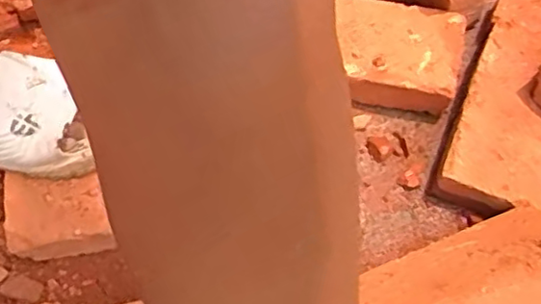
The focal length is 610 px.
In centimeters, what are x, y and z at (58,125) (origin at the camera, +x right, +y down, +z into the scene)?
(-19.4, -2.5, 56.3)

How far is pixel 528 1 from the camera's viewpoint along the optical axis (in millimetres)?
681

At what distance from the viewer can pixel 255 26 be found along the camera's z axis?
0.134m

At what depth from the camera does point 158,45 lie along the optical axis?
0.137 m

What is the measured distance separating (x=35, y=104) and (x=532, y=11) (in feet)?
1.741

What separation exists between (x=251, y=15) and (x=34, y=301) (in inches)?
20.69

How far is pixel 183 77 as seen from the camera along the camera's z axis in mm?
140

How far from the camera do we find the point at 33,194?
58.3 centimetres

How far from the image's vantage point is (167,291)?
0.185 meters

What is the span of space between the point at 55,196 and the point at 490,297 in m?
0.386

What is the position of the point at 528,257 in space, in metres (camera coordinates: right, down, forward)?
(0.196, 0.079, 0.475)

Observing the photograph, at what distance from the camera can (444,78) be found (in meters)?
0.627

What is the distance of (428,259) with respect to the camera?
0.533 m

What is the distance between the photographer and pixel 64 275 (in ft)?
1.950

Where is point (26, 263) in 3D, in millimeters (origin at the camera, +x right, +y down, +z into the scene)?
(-232, 104, 598)

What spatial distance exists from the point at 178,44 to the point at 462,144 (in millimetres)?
489

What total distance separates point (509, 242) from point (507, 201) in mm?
72

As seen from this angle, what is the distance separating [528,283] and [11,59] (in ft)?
1.549
